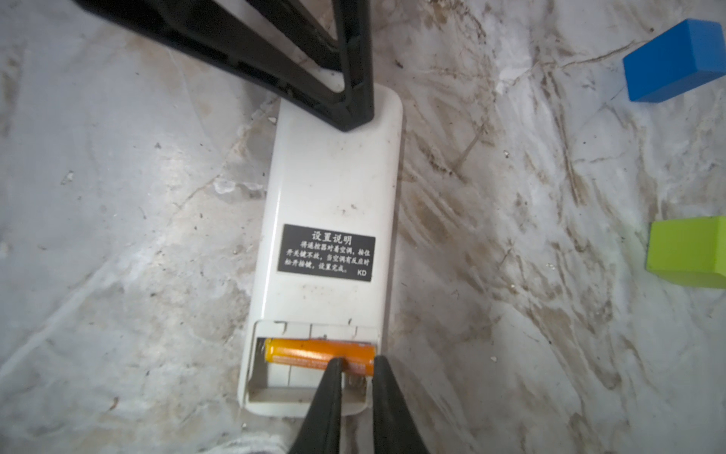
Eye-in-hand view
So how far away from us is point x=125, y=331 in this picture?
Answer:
98 millimetres
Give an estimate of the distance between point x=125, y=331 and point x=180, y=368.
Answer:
24 millimetres
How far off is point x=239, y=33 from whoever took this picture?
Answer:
71 millimetres
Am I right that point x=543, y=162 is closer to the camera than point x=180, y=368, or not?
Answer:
No
